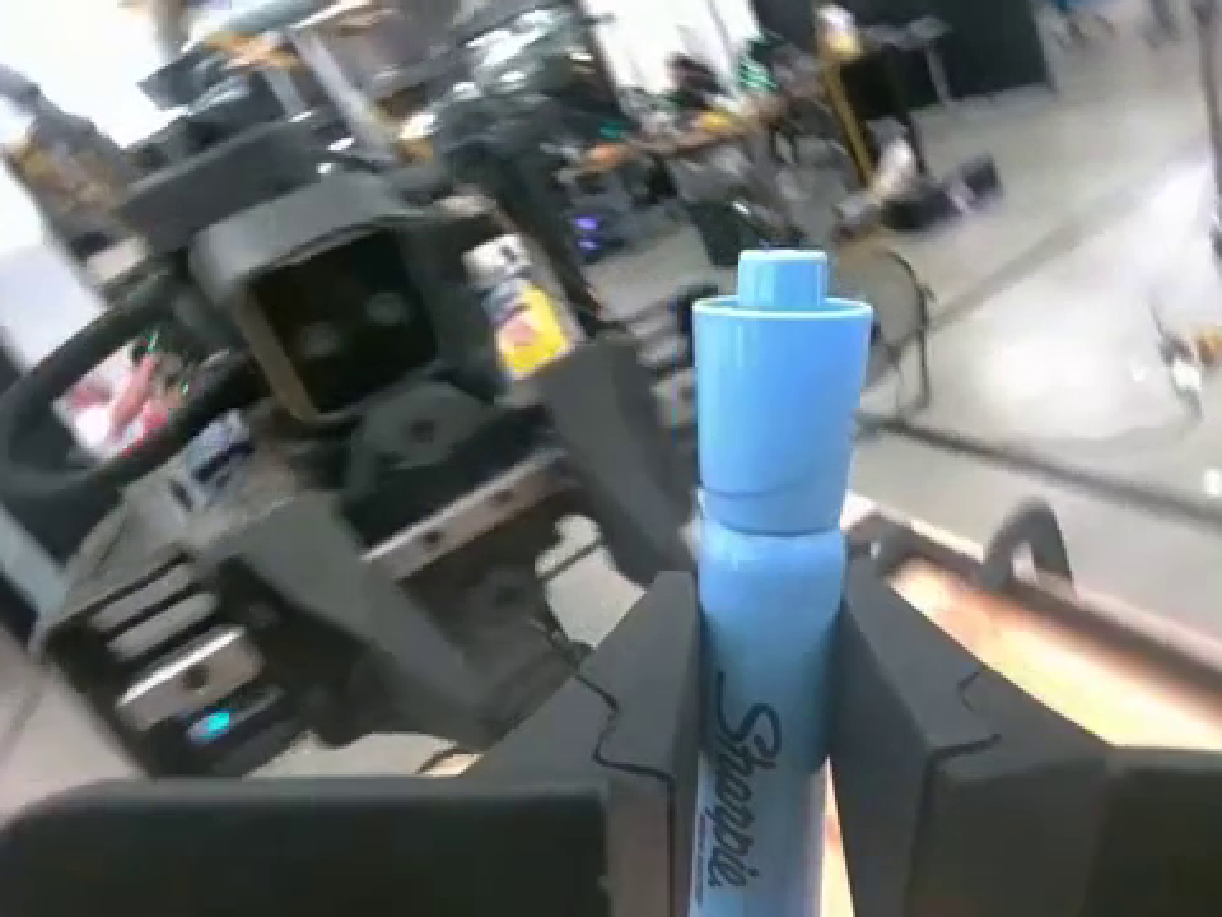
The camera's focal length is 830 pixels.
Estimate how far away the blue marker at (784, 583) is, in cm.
9.4
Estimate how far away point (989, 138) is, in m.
5.332
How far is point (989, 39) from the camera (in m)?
5.158
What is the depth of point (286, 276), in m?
0.202
